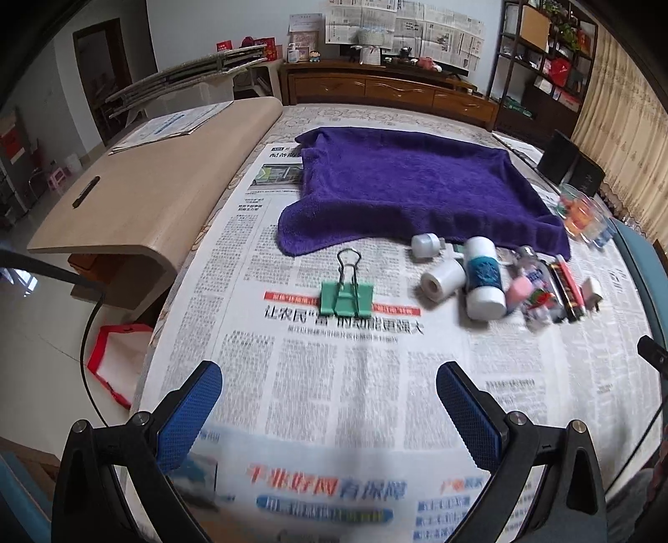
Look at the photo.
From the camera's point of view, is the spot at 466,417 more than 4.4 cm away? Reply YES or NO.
YES

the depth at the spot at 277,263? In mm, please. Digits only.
237

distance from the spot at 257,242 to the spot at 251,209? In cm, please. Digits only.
5.9

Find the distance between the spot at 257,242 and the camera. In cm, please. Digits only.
25.2

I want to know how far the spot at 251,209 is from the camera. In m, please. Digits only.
0.283

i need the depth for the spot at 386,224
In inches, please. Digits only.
9.5

